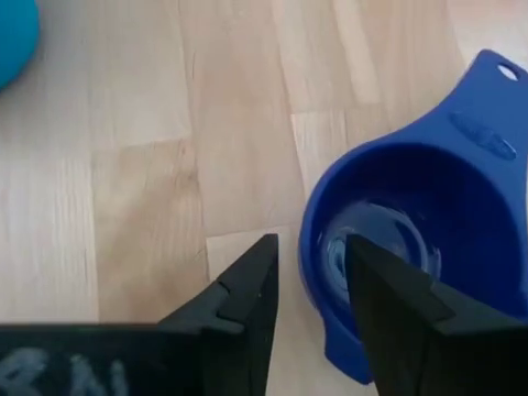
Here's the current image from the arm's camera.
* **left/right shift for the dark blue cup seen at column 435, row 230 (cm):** right: 5.4
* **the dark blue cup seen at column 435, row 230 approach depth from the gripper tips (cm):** 3.6
